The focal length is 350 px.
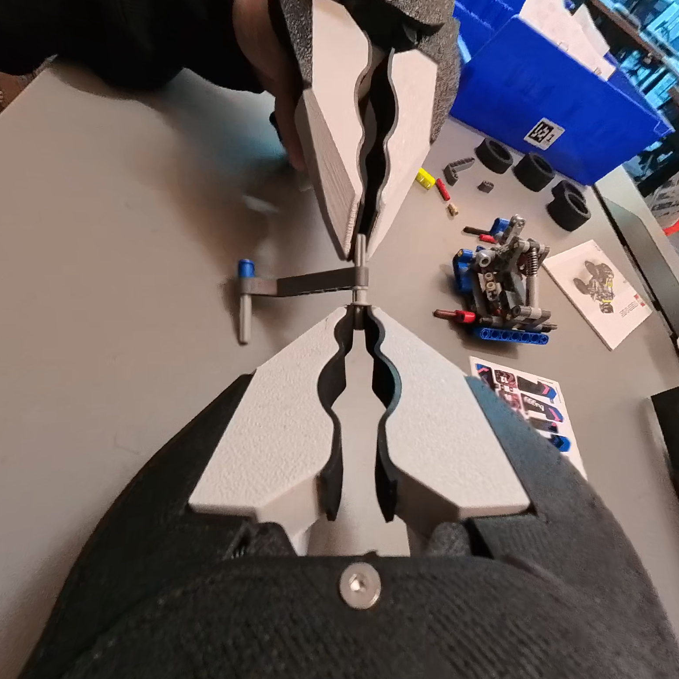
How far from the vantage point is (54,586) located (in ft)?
0.366

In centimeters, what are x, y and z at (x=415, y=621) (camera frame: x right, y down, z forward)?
(1.0, 3.7, 4.6)

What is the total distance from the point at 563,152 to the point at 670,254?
25.2 cm

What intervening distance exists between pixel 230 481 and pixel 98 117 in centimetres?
23.1

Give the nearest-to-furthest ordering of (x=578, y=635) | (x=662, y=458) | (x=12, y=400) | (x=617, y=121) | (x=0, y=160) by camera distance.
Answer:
(x=578, y=635) → (x=12, y=400) → (x=0, y=160) → (x=662, y=458) → (x=617, y=121)

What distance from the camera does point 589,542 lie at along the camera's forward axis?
0.056 meters

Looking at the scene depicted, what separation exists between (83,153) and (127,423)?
5.70 inches

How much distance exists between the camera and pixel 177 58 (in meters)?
0.213

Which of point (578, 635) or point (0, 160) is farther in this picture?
point (0, 160)

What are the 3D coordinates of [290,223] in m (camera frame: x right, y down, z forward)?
(-0.030, -0.073, 0.224)

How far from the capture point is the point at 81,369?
0.142m

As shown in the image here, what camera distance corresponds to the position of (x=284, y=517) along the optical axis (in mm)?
67

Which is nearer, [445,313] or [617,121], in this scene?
[445,313]

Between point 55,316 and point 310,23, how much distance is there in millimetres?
152

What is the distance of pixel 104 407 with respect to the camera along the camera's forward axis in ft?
0.456

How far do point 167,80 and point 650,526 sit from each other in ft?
1.406

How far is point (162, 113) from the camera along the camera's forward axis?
0.225 metres

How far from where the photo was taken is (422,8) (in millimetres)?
157

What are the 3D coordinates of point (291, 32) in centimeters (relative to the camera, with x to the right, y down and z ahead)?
(-1.7, -11.6, 13.4)

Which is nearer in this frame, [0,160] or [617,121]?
[0,160]

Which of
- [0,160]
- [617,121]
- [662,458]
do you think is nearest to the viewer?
[0,160]

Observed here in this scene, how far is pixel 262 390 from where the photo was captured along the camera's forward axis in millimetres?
91
